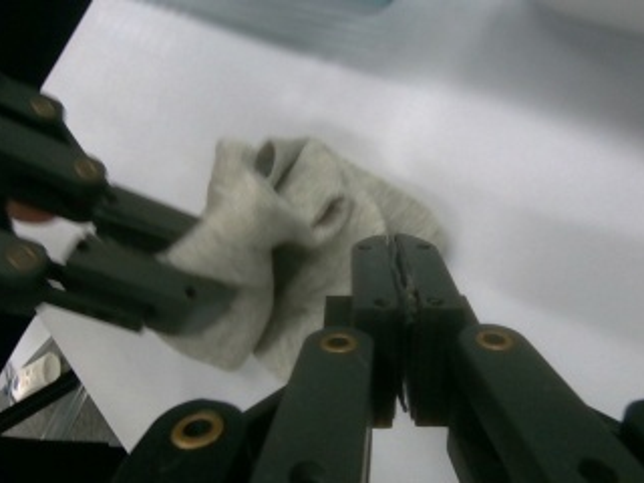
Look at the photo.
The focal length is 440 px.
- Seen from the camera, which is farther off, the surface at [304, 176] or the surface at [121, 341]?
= surface at [121, 341]
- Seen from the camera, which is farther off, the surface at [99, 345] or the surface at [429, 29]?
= surface at [99, 345]
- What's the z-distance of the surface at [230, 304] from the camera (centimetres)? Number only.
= 11.9
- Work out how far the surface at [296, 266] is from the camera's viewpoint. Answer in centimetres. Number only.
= 13.4
